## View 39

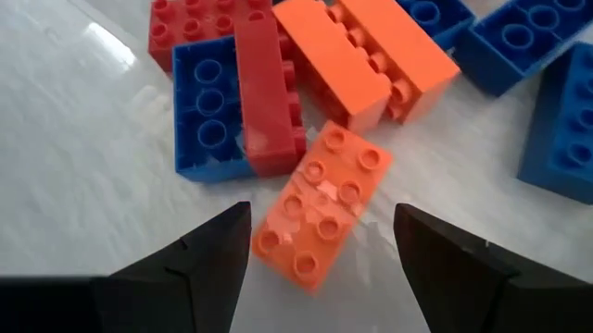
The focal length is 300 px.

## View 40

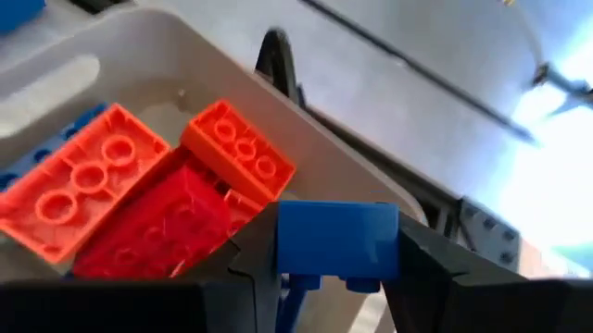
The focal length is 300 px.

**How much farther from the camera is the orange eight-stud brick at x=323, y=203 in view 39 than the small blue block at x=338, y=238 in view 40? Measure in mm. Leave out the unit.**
41

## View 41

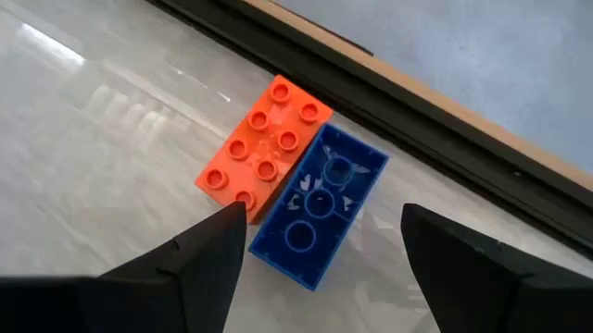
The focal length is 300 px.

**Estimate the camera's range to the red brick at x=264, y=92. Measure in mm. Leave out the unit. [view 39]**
124

